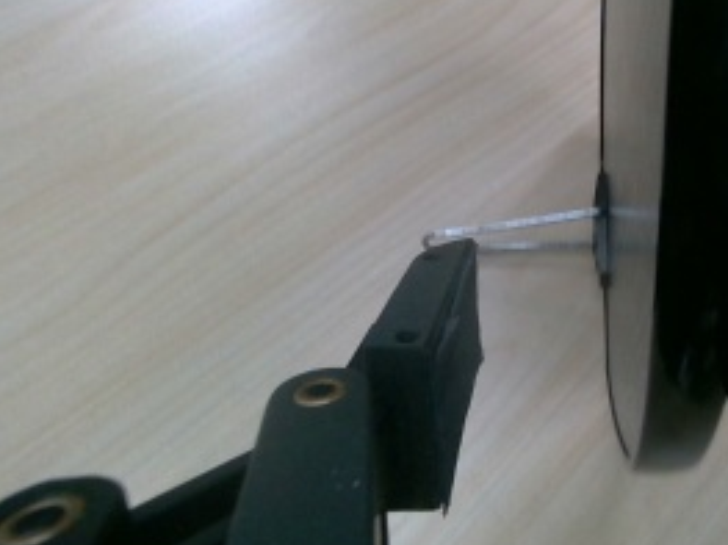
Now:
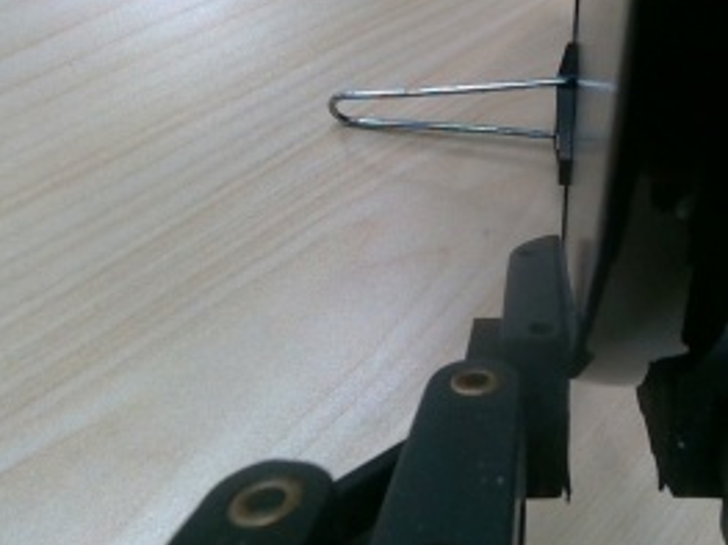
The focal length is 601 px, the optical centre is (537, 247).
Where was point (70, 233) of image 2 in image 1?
[248, 347]
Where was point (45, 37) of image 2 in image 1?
[215, 194]
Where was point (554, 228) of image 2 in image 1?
[598, 321]
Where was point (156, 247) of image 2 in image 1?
[306, 354]
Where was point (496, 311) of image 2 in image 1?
[554, 387]
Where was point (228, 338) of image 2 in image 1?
hidden
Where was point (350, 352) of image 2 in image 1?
hidden
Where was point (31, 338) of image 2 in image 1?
[231, 426]
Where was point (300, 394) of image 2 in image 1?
hidden
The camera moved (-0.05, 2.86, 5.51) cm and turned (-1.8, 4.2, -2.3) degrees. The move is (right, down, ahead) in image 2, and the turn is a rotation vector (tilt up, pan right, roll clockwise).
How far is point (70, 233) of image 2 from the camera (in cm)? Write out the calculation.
In image 1: (248, 347)
Lens distortion: small
With the camera's turn undone = (248, 347) rotated by (1.8, -4.2, 2.3) degrees = (190, 318)
Shift in x = 190 − 70 = 120 px
Pixels from centre = 190 − 537 = -347 px
Depth = (focal length × move right − pixels from centre × move ahead) ÷ shift = (601 × (-0.05) − (-347) × 5.51) ÷ 120 = (-30.05 − (-1911.97)) ÷ 120 = 1881.92 ÷ 120 = 15.7 cm
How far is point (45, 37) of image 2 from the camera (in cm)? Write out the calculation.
In image 1: (215, 194)
Lens distortion: small
With the camera's turn undone = (215, 194) rotated by (1.8, -4.2, 2.3) degrees = (157, 158)
Shift in y = 158 − 37 = 121 px
Pixels from centre = 158 − 247 = -89 px
Depth = (focal length × move down − pixels from centre × move ahead) ÷ shift = (601 × 2.86 − (-89) × 5.51) ÷ 121 = (1718.86 − (-490.39)) ÷ 121 = 2209.25 ÷ 121 = 18.3 cm
